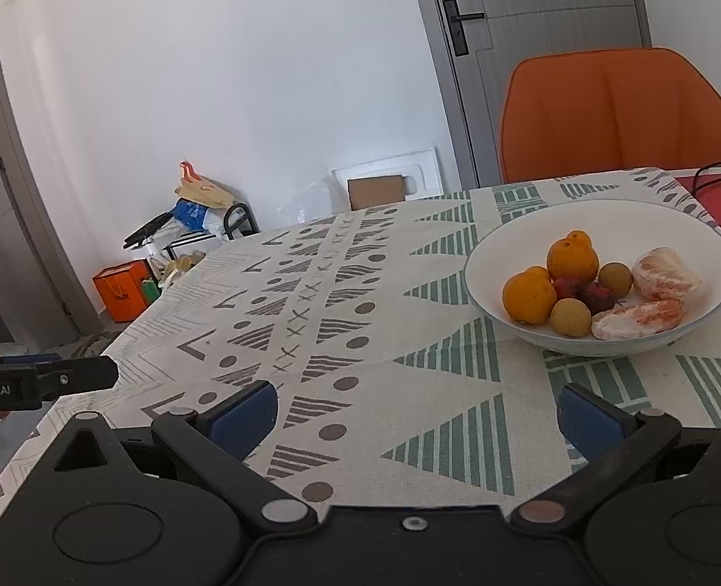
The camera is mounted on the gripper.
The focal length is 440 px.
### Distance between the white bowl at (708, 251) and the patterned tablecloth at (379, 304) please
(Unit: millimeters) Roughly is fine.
Around 278 mm.

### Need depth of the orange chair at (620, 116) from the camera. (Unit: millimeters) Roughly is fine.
Around 668 mm.

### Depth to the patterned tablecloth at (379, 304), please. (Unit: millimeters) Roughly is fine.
Around 386 mm.

